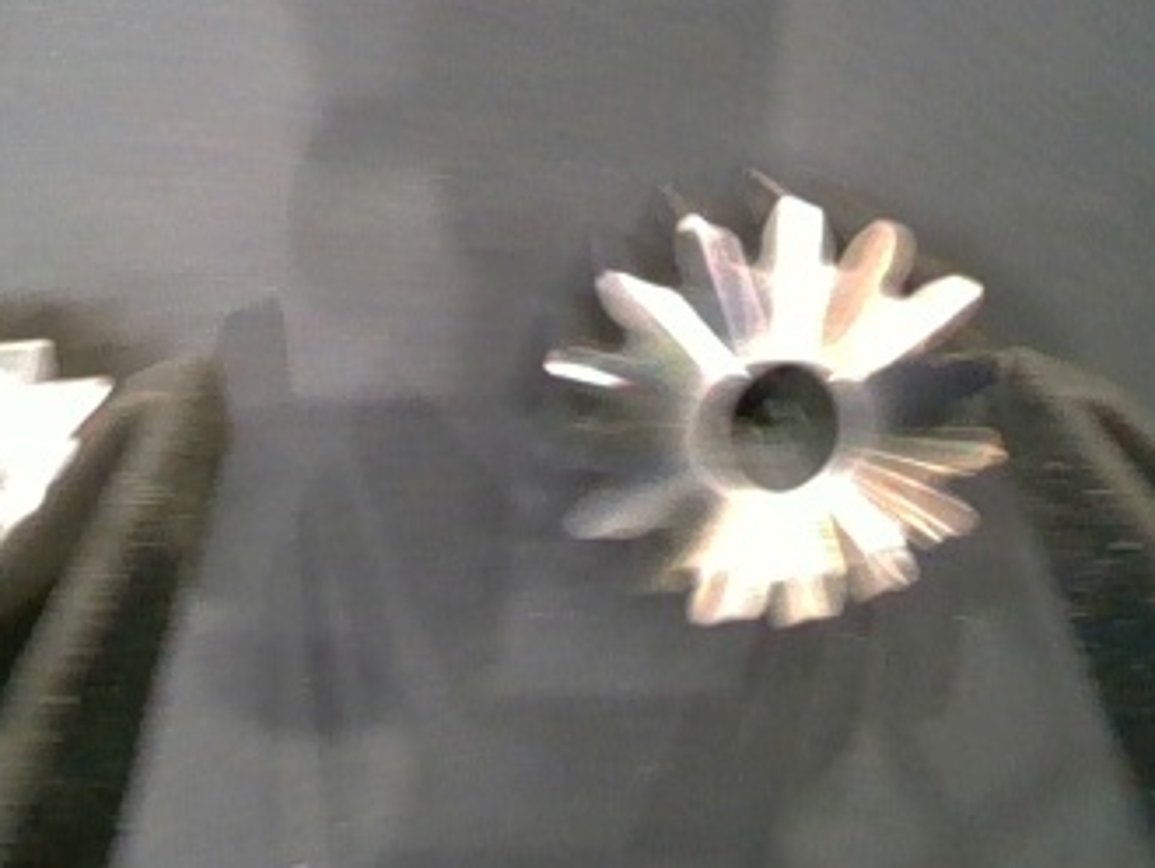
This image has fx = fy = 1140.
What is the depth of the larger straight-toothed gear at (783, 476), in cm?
13.9
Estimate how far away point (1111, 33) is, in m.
0.137
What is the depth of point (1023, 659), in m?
0.165
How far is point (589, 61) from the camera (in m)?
0.141
